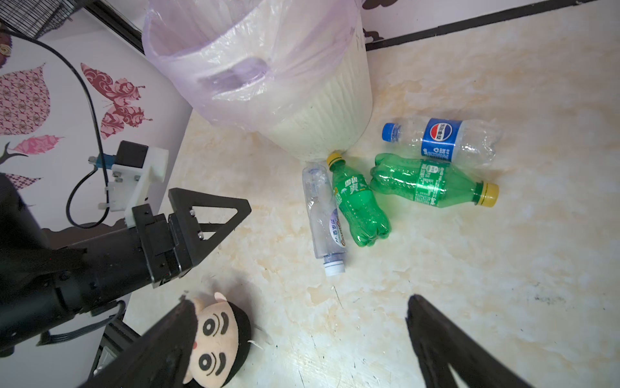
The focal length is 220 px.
To keep the bottle at pixel (369, 222) from colliding with the cap at pixel (489, 194), which sideways direction in the image should it not be moved, right or left?
[1] right
[2] left
1
A pointer held at the bottle at pixel (369, 222) should indicate the cap at pixel (489, 194). Which way in the image does it aim horizontally, right or left?
[1] left
[2] right
2
